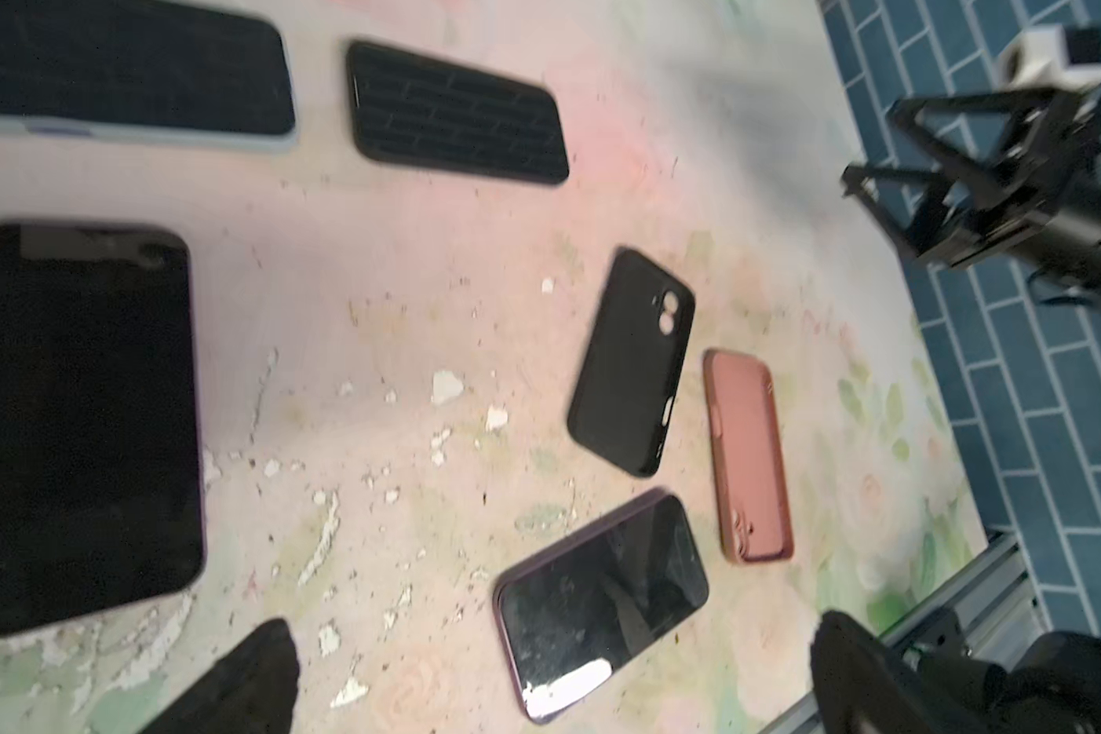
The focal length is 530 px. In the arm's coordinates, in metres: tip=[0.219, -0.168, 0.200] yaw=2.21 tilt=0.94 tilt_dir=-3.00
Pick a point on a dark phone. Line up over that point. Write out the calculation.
Dark phone: at (79, 421)
Spot straight below the gripper: (319, 568)
Error right in the image ≈ -0.099 m
Error up in the image ≈ 0.055 m
Image right, in the arm's axes = (cos(yaw), sin(yaw)) = (cos(2.21), sin(2.21)) = (-0.597, 0.803)
Image up, in the arm's axes = (-sin(yaw), cos(yaw)) = (-0.803, -0.597)
Move = error right × image right + error up × image up = -0.099 × (-0.597, 0.803) + 0.055 × (-0.803, -0.597) = (0.015, -0.112) m
Target = tip + move = (0.219, -0.168) + (0.015, -0.112) = (0.234, -0.280) m
Length of the move = √(0.015² + (-0.112)²) = 0.113 m
Lined up to begin with (within 0.02 m)? 0.113 ≥ 0.02, so no
